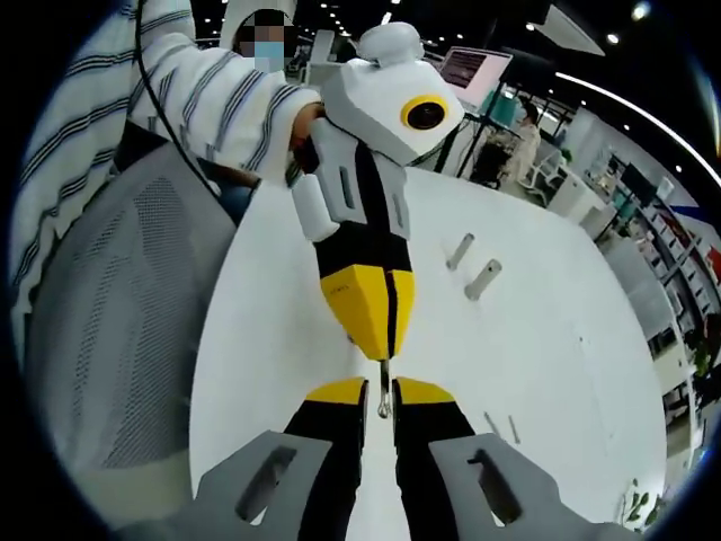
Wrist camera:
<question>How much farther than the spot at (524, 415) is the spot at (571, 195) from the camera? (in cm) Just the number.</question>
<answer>195.9</answer>
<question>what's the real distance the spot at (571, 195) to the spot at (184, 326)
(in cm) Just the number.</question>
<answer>357.9</answer>
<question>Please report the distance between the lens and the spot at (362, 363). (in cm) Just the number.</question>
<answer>22.4</answer>
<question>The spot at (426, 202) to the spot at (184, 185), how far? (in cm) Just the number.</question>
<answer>41.5</answer>
